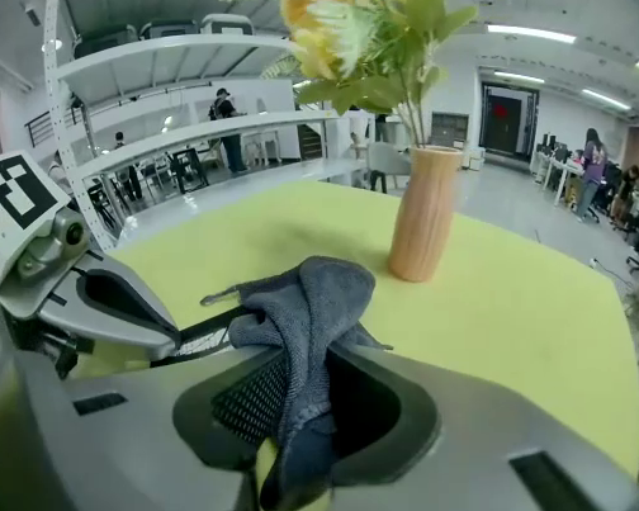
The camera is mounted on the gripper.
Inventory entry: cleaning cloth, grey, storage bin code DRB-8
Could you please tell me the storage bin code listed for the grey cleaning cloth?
DRB-8
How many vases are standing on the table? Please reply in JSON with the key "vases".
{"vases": 1}
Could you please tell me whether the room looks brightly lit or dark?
Brightly lit
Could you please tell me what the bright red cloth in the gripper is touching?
The cloth is dark grey, not red.
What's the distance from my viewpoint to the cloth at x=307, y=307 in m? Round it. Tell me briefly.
The cloth at x=307, y=307 is at a depth of 0.11 metres.
